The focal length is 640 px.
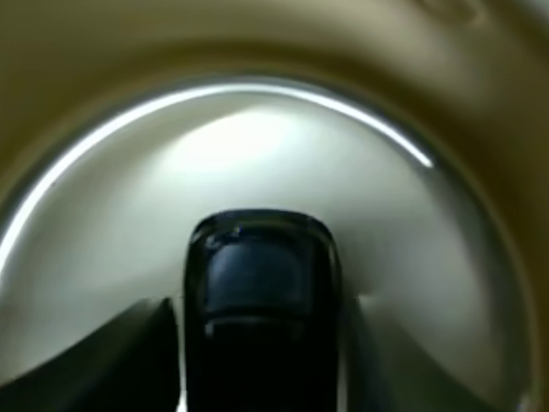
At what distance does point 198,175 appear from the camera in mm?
146

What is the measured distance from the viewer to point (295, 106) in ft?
0.467

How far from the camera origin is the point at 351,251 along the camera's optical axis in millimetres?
141

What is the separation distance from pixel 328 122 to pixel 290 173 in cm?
1.4

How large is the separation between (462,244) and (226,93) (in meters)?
0.062

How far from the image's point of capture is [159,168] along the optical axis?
147 mm

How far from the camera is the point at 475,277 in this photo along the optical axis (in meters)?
0.136

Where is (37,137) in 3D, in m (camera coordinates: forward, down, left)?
(0.142, -0.015, 0.051)

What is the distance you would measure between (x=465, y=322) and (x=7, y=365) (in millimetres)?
101

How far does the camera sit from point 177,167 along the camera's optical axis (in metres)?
0.146

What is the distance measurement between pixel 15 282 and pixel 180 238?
3.8cm

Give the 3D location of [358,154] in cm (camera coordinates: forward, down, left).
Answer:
(14.1, -1.2, -1.9)

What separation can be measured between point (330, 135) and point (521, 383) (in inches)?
2.64

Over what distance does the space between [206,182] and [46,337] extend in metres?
0.049

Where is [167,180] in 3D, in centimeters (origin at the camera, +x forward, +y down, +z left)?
(14.7, -0.6, 2.4)

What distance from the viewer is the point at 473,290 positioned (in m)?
0.137

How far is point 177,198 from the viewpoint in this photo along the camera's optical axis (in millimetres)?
146

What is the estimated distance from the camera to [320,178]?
142 millimetres
